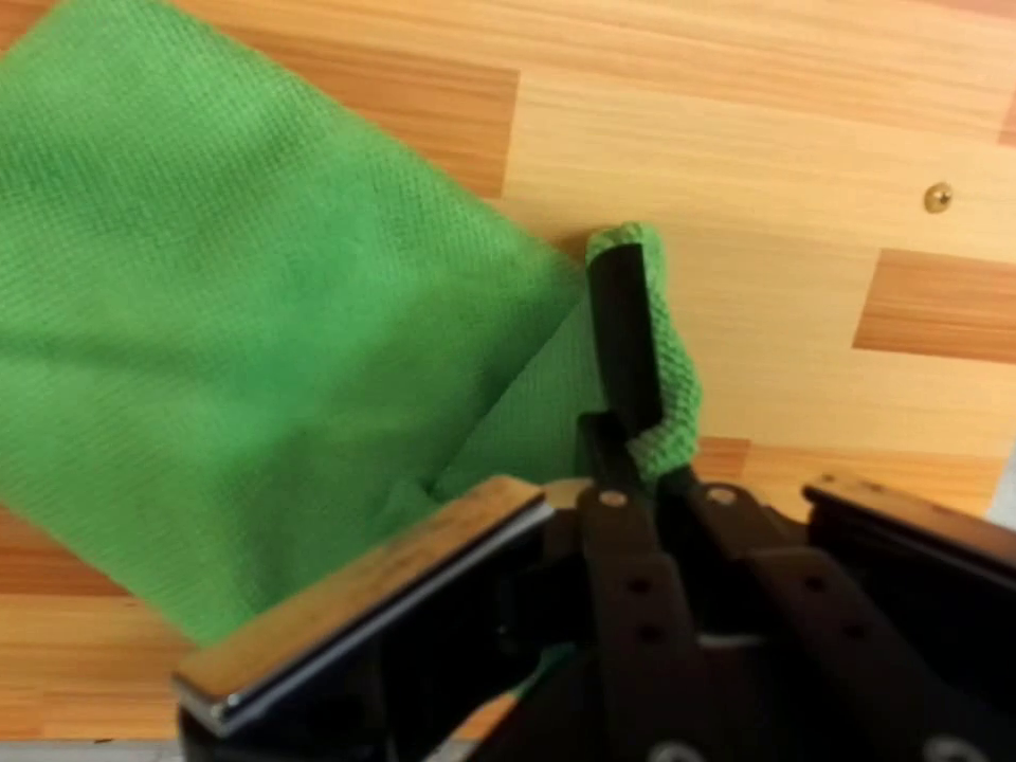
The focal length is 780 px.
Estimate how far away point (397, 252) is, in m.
0.194
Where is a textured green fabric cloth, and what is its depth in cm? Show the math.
Position in the image: (194, 286)
Opposite edges: (41, 527), (333, 102)
Span in pixels = √((333 - 41)² + (527 - 102)²) = 516 px
Actual span ≈ 13.1 cm
Depth = focal length × actual span / span in pixels = 780 × 13.1 / 516 = 19.8 cm
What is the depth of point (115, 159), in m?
0.176
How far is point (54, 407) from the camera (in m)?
0.190
